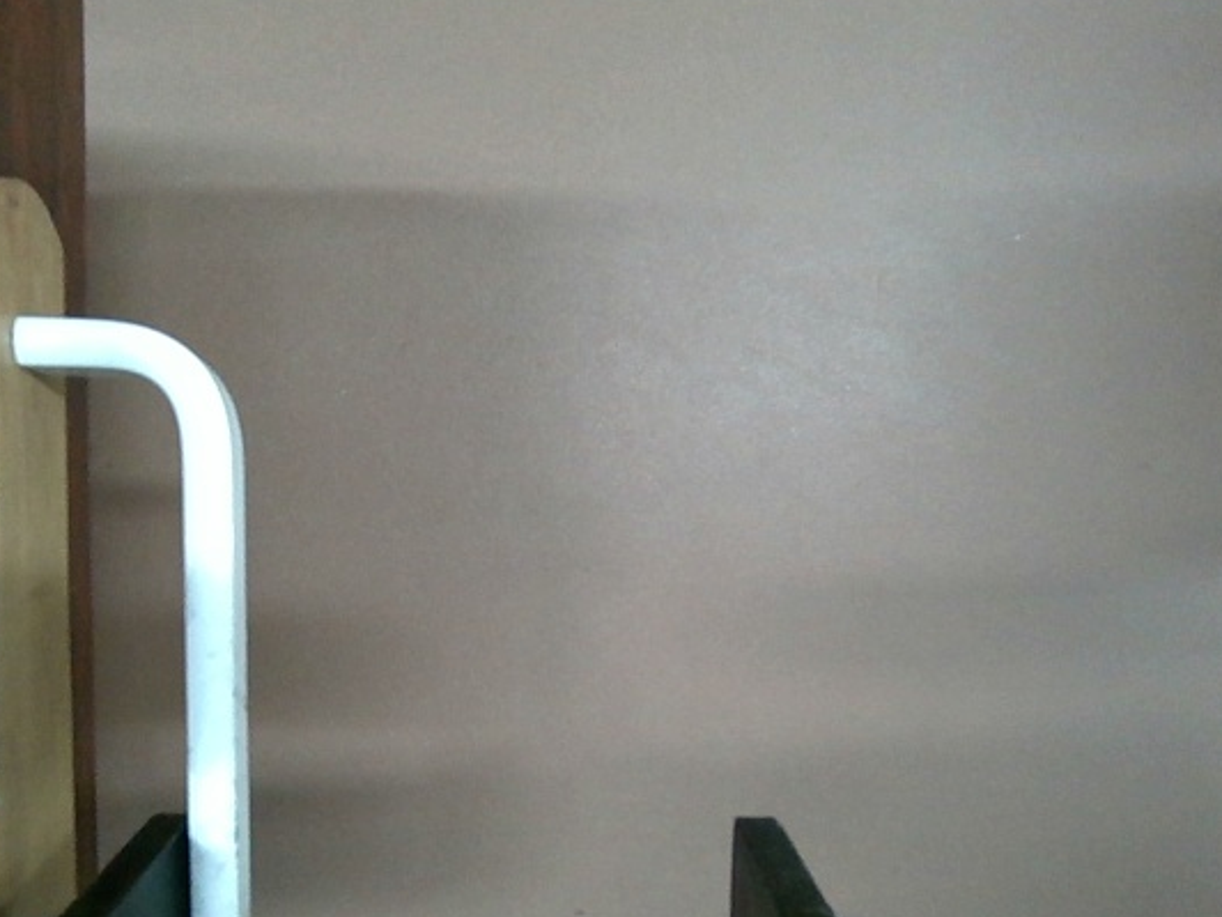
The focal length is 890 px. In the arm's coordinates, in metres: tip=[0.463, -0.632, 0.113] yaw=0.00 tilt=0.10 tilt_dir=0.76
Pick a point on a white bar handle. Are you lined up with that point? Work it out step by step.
White bar handle: at (67, 348)
Going straight down, the gripper lands at: (467, 718)
Gap right in the image ≈ -0.060 m
Gap up in the image ≈ 0.092 m
Image right, in the arm's axes = (cos(yaw), sin(yaw)) = (cos(0.00), sin(0.00)) = (1.000, 0.000)
Image up, in the arm's axes = (-sin(yaw), cos(yaw)) = (0.000, 1.000)
Move = gap right × image right + gap up × image up = -0.060 × (1.000, 0.000) + 0.092 × (0.000, 1.000) = (-0.060, 0.092) m
Target = tip + move = (0.463, -0.632) + (-0.060, 0.092) = (0.403, -0.540) m
Distance to move = √((-0.060)² + 0.092²) = 0.110 m
Lined up (within 0.02 m)? 0.110 ≥ 0.02, so no
